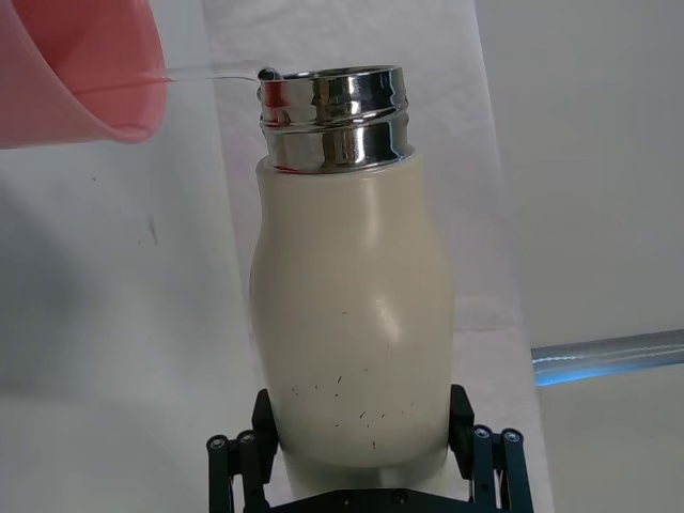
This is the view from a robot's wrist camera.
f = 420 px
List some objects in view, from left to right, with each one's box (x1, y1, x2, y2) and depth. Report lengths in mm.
pink cup: [0, 0, 166, 149], 133 mm
clear plastic tube: [69, 61, 279, 95], 132 mm
white cloth: [204, 0, 553, 513], 490 mm
clear plastic tube: [532, 329, 684, 386], 694 mm

